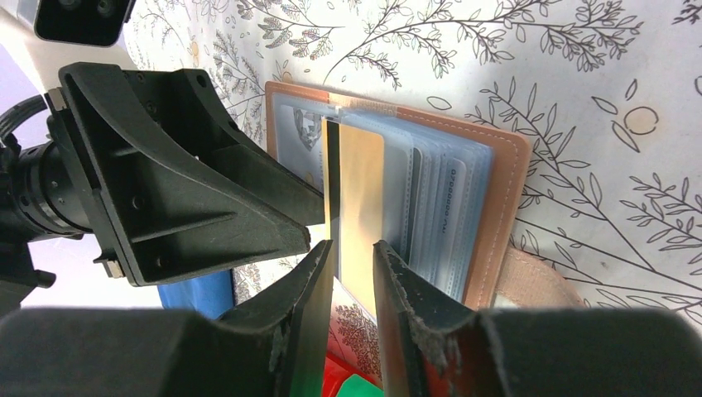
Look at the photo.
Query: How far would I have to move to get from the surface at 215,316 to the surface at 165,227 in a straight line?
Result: approx 25.3 centimetres
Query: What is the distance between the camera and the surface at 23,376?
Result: About 2.9 centimetres.
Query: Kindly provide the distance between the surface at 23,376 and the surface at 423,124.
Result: Looks like 13.4 centimetres.
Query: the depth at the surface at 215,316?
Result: Roughly 37.9 centimetres.
